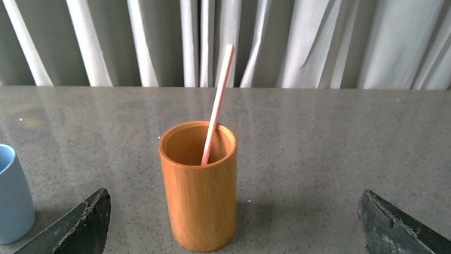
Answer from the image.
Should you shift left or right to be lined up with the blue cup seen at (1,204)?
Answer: left
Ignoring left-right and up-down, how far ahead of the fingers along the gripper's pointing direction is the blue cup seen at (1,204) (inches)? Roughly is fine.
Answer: 6 in
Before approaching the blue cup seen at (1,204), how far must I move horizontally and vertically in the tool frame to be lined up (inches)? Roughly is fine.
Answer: 9 in left, 6 in down
